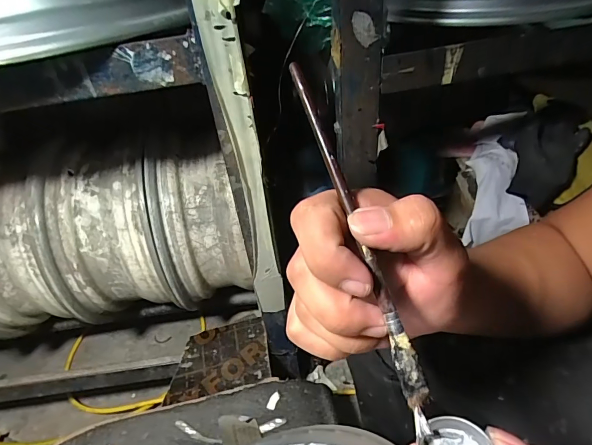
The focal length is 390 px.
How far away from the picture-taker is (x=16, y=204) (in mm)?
647

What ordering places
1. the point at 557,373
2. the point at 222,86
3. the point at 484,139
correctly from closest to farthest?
the point at 557,373, the point at 222,86, the point at 484,139

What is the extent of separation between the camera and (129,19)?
15.42 inches

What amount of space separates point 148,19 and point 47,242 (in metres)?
0.412

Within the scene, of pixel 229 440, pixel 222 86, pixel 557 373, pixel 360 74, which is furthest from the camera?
pixel 229 440

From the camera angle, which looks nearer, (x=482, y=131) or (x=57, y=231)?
(x=57, y=231)

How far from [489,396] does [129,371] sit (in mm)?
634

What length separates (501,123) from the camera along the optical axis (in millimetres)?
774

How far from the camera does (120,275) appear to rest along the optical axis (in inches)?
27.00

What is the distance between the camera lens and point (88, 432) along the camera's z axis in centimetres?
62.4

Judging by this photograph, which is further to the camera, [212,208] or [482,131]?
[482,131]

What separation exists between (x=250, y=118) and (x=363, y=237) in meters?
0.314

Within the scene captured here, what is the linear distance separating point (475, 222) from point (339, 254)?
0.637 metres

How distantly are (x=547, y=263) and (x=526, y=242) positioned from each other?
0.023 metres

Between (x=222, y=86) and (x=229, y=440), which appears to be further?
(x=229, y=440)

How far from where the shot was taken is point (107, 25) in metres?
0.379

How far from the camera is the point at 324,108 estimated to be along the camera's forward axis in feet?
3.903

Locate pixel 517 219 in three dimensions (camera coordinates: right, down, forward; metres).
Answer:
(0.404, -0.005, 0.707)

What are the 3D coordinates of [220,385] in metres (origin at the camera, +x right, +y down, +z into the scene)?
(-0.132, 0.283, 0.675)

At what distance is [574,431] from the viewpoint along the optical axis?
1.126 feet

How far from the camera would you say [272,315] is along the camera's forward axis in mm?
669

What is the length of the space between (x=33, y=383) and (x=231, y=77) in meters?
0.709

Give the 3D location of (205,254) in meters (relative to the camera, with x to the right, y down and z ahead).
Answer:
(-0.158, 0.055, 0.677)
